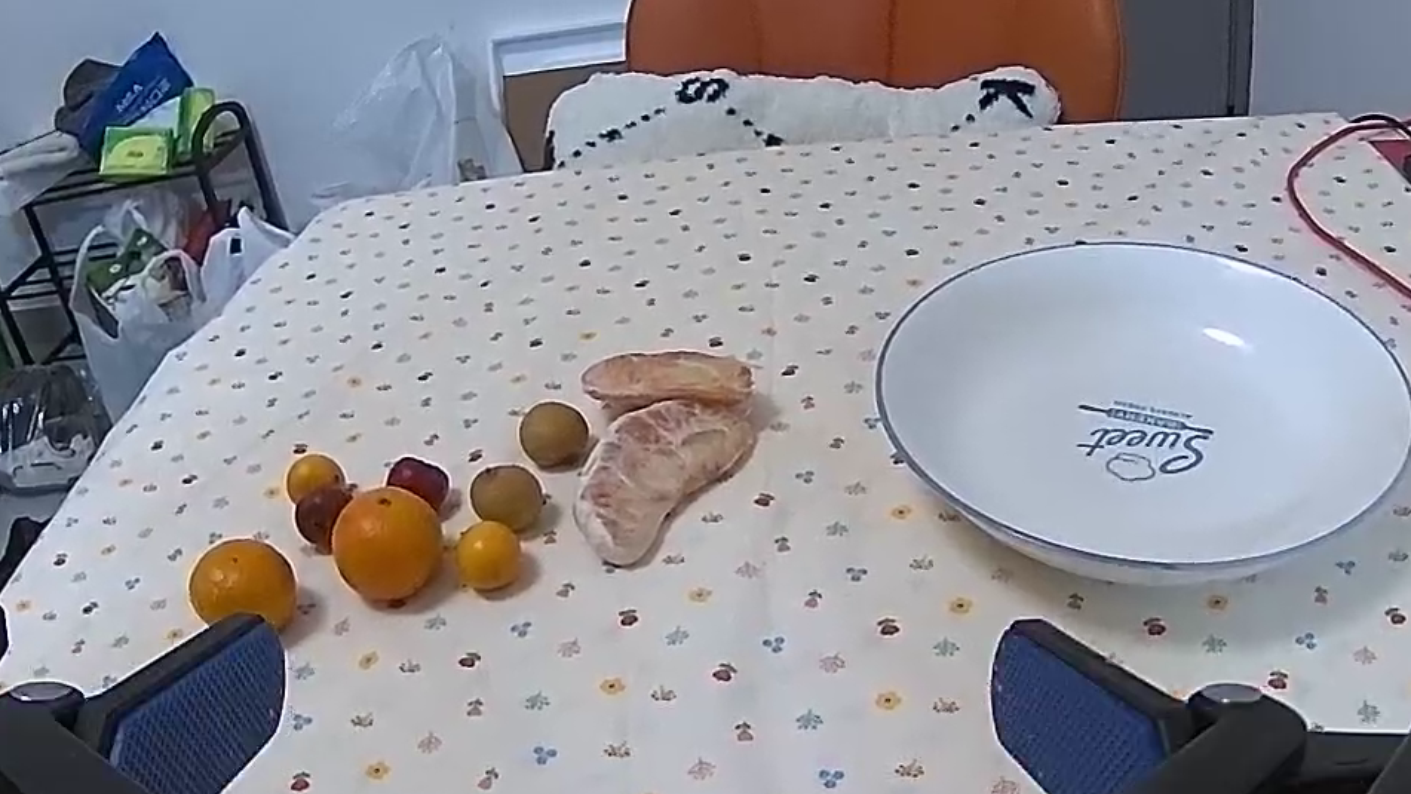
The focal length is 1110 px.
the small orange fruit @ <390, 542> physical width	4.2 cm
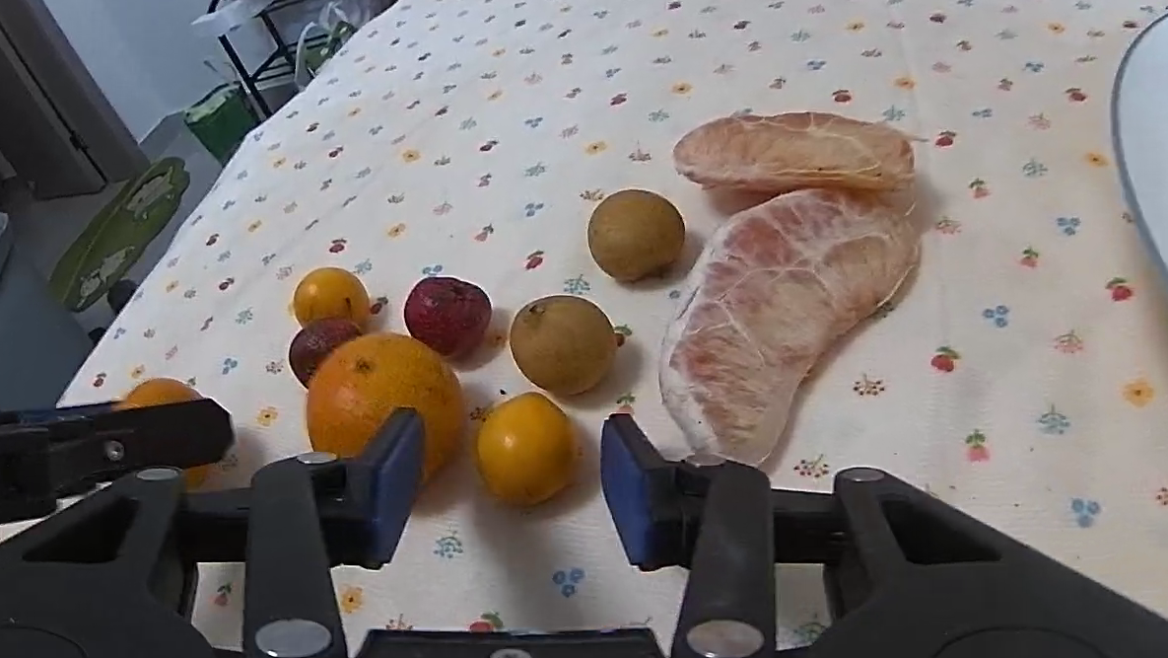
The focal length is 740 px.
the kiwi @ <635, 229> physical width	2.7 cm
